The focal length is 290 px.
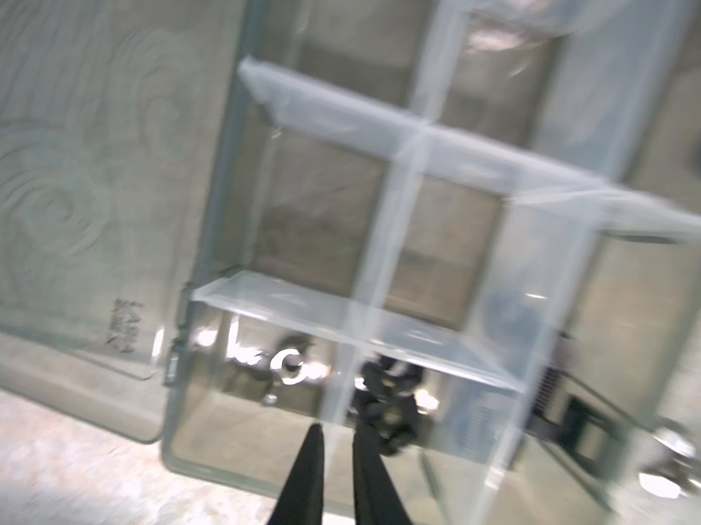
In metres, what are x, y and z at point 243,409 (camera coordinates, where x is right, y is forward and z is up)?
(-0.062, 0.165, -0.079)

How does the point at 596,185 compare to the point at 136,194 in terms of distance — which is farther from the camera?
the point at 136,194

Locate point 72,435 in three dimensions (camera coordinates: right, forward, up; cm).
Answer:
(-16.5, 16.4, -9.6)

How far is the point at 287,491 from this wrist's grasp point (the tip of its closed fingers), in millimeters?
32

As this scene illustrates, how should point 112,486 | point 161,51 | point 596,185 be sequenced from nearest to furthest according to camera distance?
1. point 596,185
2. point 161,51
3. point 112,486

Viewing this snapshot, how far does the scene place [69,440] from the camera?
16.5 centimetres

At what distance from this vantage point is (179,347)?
11.5cm

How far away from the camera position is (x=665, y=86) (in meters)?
0.157

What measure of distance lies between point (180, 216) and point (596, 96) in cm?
19.0

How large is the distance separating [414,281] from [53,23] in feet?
0.703

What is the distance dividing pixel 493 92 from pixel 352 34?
7.4 centimetres

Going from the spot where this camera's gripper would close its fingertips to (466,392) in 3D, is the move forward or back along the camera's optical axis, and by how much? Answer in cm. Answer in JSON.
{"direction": "forward", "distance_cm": 5.3}

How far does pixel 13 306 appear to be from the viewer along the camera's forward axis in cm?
15.2

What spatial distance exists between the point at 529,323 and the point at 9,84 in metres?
0.261

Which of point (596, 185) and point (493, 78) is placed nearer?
point (596, 185)

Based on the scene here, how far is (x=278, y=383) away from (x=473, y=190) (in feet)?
0.472

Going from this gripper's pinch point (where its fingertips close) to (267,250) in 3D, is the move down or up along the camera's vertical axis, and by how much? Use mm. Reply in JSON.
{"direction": "up", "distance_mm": 59}

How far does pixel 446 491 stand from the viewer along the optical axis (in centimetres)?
14.0

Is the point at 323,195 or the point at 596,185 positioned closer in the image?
the point at 596,185

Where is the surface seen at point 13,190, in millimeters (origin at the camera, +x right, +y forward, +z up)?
(-174, 145, 35)

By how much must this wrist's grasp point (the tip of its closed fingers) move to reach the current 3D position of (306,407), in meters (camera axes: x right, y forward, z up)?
(-0.021, 0.074, -0.025)

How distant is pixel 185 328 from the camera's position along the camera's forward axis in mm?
114

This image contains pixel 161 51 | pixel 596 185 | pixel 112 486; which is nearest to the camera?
pixel 596 185

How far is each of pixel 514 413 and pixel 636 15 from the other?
14.1cm

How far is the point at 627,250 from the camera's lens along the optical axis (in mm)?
167

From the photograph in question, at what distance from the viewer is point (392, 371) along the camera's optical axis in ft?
0.529

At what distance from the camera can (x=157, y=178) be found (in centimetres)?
14.8
